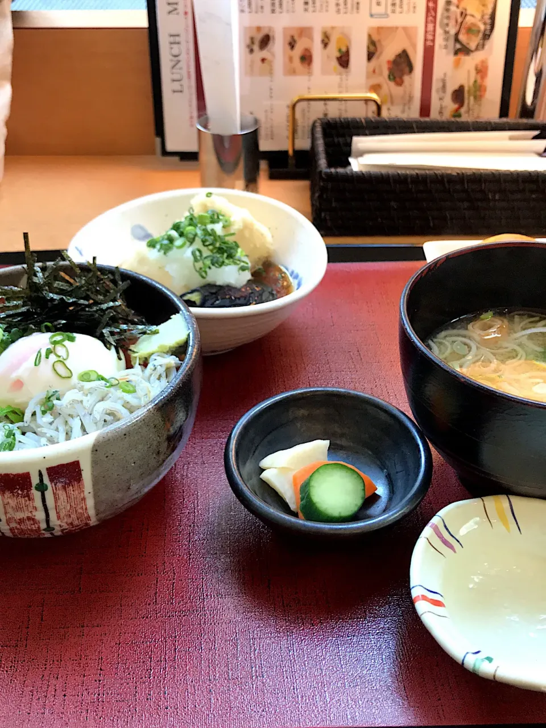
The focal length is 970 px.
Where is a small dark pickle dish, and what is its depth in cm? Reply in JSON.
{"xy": [350, 443], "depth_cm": 44.6}
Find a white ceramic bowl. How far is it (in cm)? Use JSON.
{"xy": [173, 207], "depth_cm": 56.9}
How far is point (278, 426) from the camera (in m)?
0.443
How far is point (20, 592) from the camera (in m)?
0.396
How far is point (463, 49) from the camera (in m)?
0.685
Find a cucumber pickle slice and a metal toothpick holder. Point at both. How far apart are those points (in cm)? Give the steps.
Cucumber pickle slice: pixel (332, 493), depth: about 40.4 cm
Metal toothpick holder: pixel (230, 156), depth: about 64.3 cm
Offset in the image plane: about 19.9 cm
Depth offset = 64.3 - 40.4 = 23.9 cm
Straight-line distance = sqrt(offset in the image plane^2 + depth offset^2) = sqrt(19.9^2 + 23.9^2) = 31.1 cm
